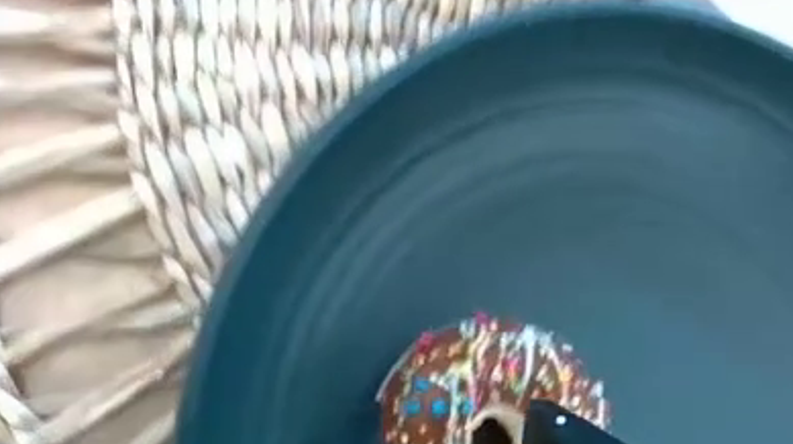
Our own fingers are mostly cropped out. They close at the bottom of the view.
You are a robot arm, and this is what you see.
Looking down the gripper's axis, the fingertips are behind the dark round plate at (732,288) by 0.060 m.
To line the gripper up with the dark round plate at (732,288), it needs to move 0.079 m right.
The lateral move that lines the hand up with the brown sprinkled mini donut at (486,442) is 0.012 m right.
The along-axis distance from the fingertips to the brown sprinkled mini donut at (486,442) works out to 0.017 m.
